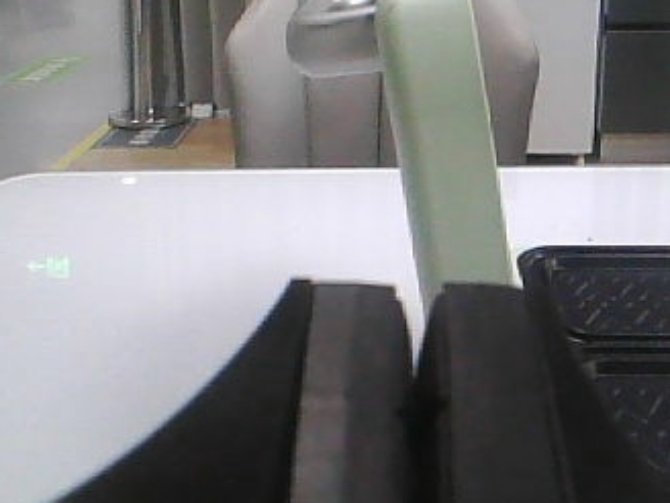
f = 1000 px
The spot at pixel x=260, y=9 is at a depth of 153.6 centimetres.
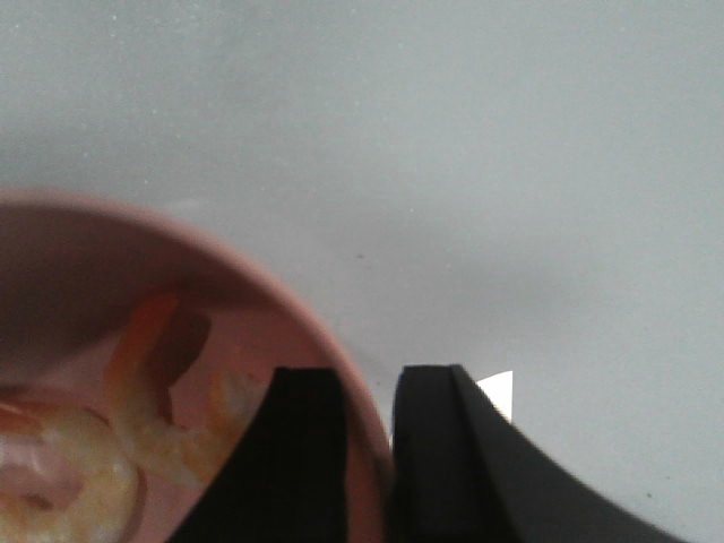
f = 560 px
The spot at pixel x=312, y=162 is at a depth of 16.0 centimetres.
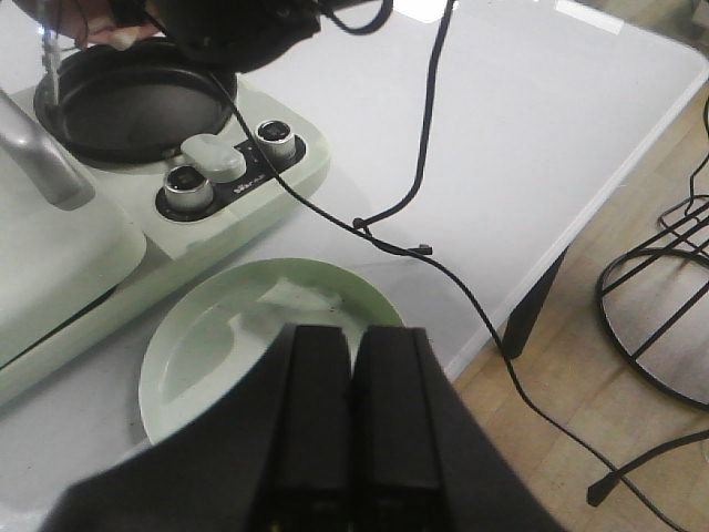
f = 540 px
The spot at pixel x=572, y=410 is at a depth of 122.9 centimetres.
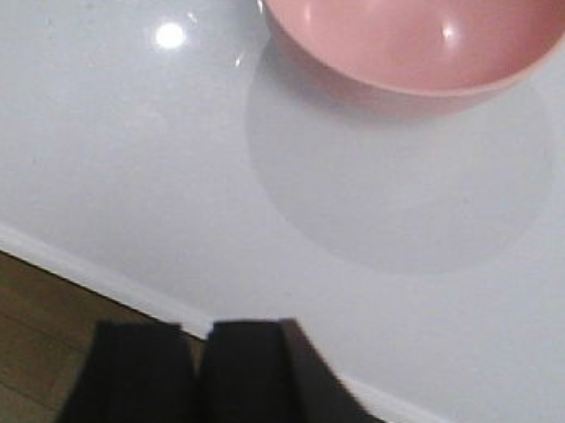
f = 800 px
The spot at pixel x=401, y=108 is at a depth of 32.6 centimetres.
